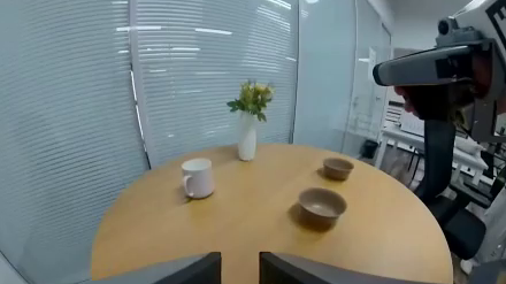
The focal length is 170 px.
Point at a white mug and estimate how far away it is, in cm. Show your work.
Pixel: (198, 178)
Edge pixels: (182, 179), (211, 177)
Span in the image = sqrt((211 - 182)^2 + (179 - 177)^2) = 29 px
Real span: about 7.6 cm
Distance from the camera = focal length * real span / span in the image = 170 * 7.6 / 29 = 44.6 cm
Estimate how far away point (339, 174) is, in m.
0.532
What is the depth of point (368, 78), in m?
1.908
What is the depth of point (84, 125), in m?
0.603
